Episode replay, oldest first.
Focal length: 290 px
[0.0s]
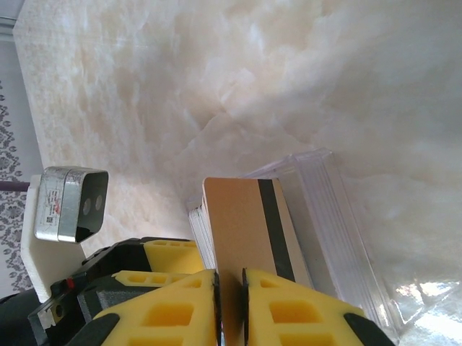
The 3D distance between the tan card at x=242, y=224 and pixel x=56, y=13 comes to 46 cm.
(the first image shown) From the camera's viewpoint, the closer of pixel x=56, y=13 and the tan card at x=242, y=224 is the tan card at x=242, y=224.
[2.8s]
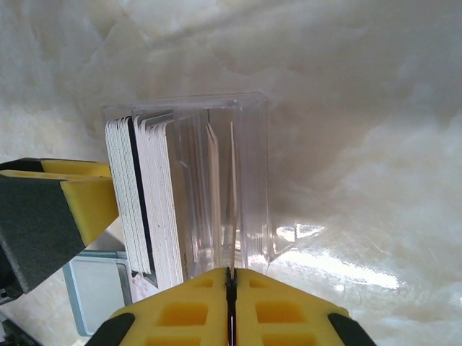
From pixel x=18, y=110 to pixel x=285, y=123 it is 31 cm.
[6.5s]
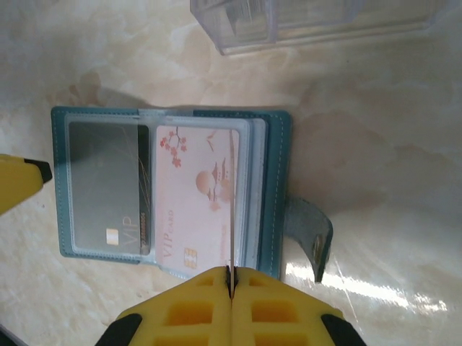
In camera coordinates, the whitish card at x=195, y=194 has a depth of 16 cm.
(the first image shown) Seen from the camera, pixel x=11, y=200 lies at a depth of 67 cm.
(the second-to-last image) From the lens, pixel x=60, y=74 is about 25 cm away.
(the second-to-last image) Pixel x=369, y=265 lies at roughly 15 cm from the camera.
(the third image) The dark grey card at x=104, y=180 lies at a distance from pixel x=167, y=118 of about 6 cm.
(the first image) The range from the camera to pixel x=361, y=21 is 13 cm.
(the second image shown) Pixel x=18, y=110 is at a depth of 31 cm.
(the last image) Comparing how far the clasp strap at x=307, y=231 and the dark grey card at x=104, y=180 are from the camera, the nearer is the clasp strap.
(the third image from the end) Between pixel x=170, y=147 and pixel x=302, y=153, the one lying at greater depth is pixel x=170, y=147.
